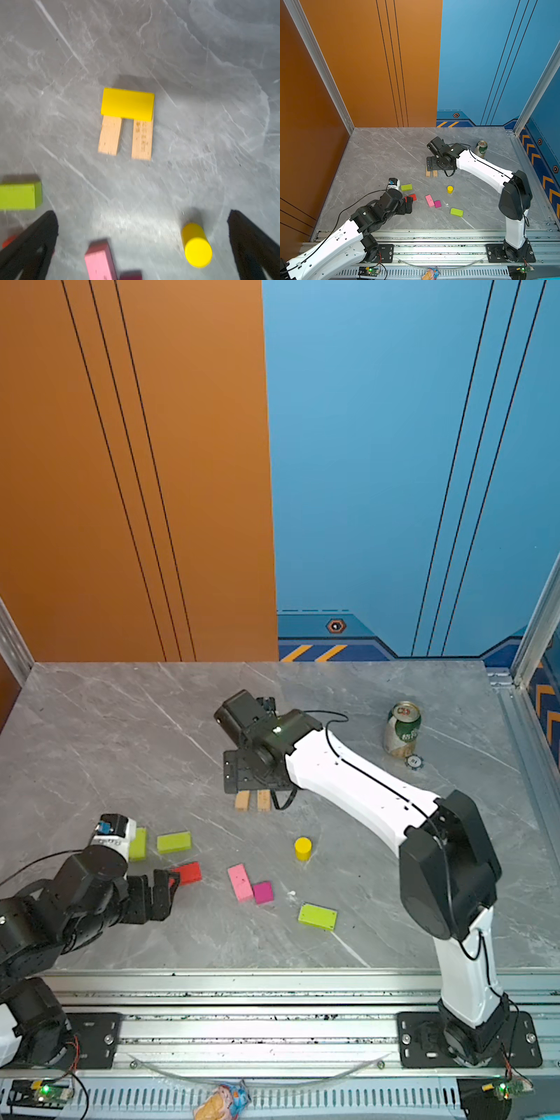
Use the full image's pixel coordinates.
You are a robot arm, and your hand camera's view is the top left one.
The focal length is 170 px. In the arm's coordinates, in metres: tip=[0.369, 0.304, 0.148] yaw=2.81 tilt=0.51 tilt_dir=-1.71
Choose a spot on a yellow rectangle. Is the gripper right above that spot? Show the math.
Yellow rectangle: pixel (127, 103)
Going straight down, the gripper lands at: (151, 165)
Gap right in the image ≈ -0.025 m
Gap up in the image ≈ 0.073 m
Image right, in the arm's axes = (cos(yaw), sin(yaw)) = (cos(2.81), sin(2.81)) = (-0.946, 0.326)
Image up, in the arm's axes = (-sin(yaw), cos(yaw)) = (-0.326, -0.946)
Move = gap right · image right + gap up · image up = -0.025 · (-0.946, 0.326) + 0.073 · (-0.326, -0.946) = (0.000, -0.077) m
New position = tip + move = (0.369, 0.304) + (0.000, -0.077) = (0.369, 0.227) m
Distance to move = √(0.000² + (-0.077)²) = 0.077 m
Lined up (within 0.02 m)? 0.077 ≥ 0.02, so no
